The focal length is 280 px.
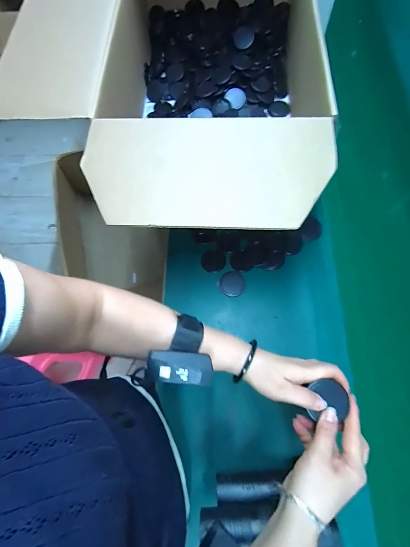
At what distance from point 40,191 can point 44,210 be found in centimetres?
14.9

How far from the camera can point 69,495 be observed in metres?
0.143

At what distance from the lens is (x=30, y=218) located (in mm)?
1507

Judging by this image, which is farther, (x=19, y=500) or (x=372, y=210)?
(x=372, y=210)

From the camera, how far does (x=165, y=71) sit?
30.88 inches

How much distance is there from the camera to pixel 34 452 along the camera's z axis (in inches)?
5.64

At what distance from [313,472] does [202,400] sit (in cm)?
23.8

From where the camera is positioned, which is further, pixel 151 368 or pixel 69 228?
pixel 69 228

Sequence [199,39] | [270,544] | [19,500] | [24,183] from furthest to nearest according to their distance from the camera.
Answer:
[24,183], [199,39], [270,544], [19,500]

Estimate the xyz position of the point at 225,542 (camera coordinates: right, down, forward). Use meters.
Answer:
(0.019, 0.243, 0.256)

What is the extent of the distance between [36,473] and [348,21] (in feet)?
5.682

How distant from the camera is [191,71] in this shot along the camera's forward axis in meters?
0.756

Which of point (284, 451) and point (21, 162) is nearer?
point (284, 451)

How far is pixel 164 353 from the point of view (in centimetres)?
31.1

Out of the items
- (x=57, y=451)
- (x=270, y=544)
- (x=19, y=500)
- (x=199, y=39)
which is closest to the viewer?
(x=19, y=500)

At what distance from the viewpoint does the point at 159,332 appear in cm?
32.9

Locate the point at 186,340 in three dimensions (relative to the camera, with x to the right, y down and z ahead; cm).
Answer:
(-2.2, 8.0, 33.7)

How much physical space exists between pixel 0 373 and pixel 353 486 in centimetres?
33.9

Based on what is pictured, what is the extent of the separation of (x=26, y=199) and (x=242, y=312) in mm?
1540

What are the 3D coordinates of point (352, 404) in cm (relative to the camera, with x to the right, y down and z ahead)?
(17.9, 15.8, 34.2)

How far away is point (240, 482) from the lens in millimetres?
422

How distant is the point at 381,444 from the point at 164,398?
52.13 inches

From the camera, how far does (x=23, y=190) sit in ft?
5.167
